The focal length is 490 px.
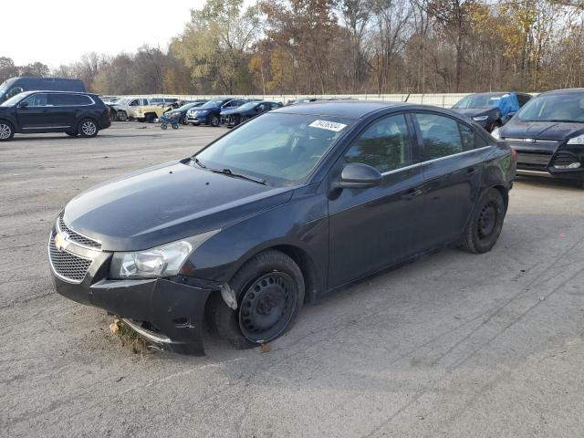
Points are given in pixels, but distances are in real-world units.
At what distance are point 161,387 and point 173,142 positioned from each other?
1648cm

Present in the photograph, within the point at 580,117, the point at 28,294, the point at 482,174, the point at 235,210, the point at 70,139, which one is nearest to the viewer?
the point at 235,210

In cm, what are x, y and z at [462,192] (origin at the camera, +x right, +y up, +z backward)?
(169, 27, -489)

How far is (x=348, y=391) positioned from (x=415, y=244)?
6.10ft

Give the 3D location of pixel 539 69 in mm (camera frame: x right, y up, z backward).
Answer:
(14772, 8896, -29344)

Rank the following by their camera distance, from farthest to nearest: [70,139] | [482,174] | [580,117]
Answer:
[70,139] → [580,117] → [482,174]

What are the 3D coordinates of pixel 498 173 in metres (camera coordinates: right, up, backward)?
(2.26, 0.49, -5.38)

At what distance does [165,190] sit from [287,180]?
95cm

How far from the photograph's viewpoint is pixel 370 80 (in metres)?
50.5

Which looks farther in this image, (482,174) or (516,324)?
(482,174)

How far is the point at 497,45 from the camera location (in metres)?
33.9

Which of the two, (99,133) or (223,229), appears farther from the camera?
(99,133)

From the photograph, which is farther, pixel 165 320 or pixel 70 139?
pixel 70 139

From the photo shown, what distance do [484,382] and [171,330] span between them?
2.00 m

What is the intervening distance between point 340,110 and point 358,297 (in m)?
1.68

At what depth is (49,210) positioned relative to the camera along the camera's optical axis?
7.34 meters

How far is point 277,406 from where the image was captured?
2871mm

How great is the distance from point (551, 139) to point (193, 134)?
1753cm

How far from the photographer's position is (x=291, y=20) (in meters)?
51.5

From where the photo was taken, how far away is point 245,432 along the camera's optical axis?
2654 mm

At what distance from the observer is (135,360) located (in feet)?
10.8

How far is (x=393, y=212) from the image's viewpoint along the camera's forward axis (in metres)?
4.17

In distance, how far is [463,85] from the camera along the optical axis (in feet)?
123
